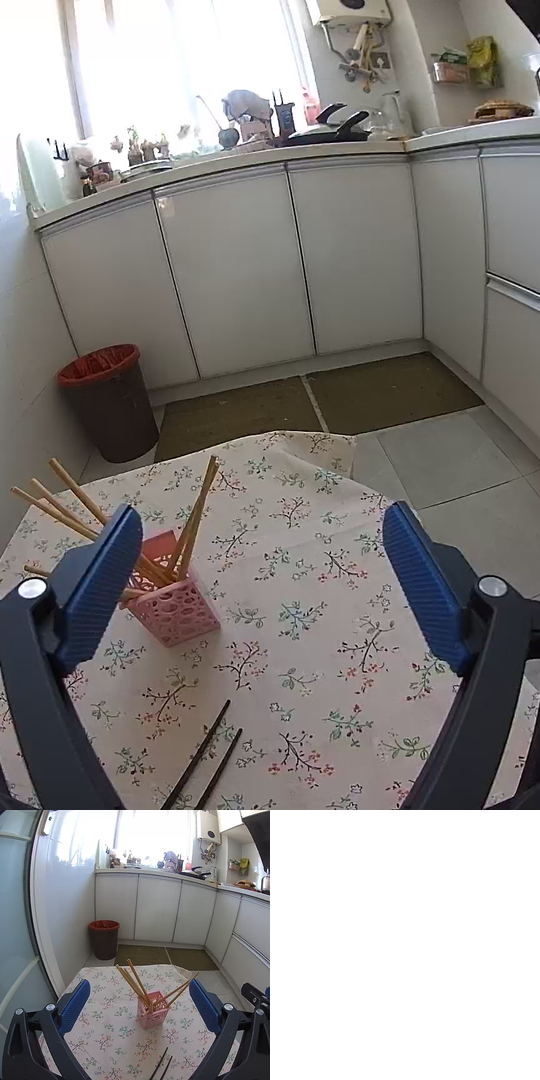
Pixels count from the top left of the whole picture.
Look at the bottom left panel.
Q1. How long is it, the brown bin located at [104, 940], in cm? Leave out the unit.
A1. 37.2

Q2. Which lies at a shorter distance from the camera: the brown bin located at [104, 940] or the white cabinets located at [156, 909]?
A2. brown bin

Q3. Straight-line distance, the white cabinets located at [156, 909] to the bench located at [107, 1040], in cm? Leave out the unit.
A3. 110.8

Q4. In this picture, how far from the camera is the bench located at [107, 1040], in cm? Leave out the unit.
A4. 29.0

